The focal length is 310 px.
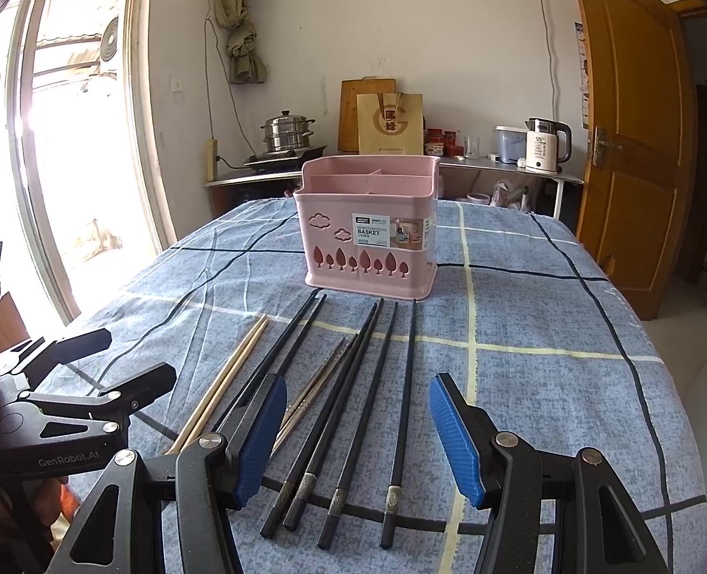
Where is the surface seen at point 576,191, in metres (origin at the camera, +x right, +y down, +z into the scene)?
(0.978, -0.435, 1.042)

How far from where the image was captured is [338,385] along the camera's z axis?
22.1cm

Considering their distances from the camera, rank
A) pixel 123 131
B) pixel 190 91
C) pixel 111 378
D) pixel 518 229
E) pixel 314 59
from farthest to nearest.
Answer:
1. pixel 314 59
2. pixel 190 91
3. pixel 123 131
4. pixel 518 229
5. pixel 111 378

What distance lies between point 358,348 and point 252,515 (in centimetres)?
15.9

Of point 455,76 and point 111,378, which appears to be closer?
point 111,378

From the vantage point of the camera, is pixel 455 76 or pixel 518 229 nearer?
pixel 518 229

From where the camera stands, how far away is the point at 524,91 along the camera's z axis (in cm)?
119.8

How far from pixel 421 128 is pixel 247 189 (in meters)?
0.96

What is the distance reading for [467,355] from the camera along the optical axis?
9.24 inches

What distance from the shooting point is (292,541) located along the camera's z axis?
4.69 inches

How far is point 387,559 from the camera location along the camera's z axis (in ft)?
0.35

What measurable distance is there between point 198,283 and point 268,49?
1828mm

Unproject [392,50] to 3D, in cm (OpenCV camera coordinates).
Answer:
(21.0, -130.3, 129.9)

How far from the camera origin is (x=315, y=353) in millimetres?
255

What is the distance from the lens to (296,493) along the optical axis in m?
0.15

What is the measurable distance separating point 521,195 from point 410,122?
679 millimetres

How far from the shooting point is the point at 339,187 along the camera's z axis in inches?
13.26

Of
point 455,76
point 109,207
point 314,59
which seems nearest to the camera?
point 455,76

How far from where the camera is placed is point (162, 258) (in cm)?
48.5

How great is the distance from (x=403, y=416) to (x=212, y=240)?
483 mm

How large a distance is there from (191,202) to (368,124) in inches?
38.05

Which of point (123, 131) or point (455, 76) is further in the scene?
point (455, 76)

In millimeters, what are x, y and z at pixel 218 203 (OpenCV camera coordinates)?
(-756, -475, 1566)
